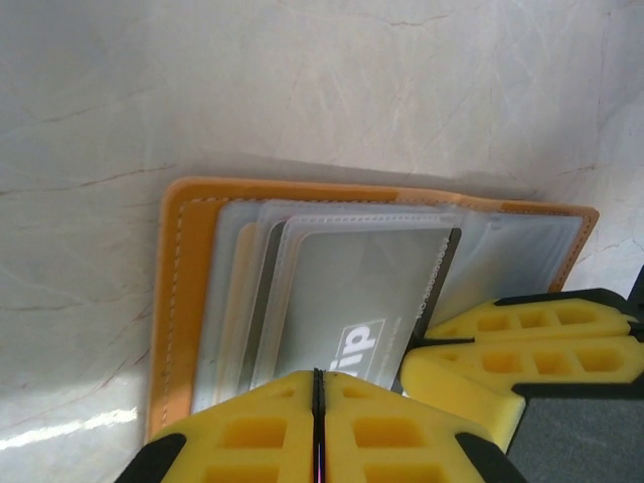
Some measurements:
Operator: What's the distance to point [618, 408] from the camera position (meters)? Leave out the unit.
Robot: 0.089
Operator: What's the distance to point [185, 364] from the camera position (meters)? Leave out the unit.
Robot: 0.089
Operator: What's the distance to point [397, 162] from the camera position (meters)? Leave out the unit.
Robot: 0.105
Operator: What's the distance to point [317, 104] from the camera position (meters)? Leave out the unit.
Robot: 0.086
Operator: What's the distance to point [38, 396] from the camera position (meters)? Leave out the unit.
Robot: 0.082
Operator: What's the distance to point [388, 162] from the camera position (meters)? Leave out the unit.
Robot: 0.103
